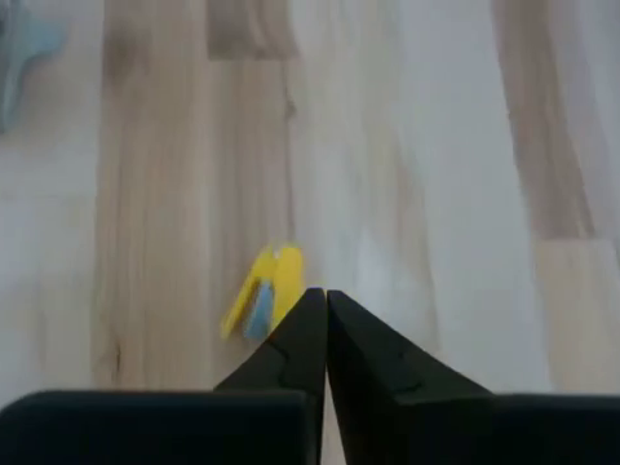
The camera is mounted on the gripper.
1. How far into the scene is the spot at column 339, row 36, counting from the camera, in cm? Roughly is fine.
Close to 19 centimeters.
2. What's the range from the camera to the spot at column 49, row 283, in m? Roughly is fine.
Somewhere near 0.15 meters.
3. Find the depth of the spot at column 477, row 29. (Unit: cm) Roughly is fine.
Looks like 20 centimeters.
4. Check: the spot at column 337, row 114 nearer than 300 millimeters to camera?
yes
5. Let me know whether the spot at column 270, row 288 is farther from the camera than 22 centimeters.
no
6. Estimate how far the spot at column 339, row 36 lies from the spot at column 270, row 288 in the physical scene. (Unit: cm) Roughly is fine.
About 12 centimeters.
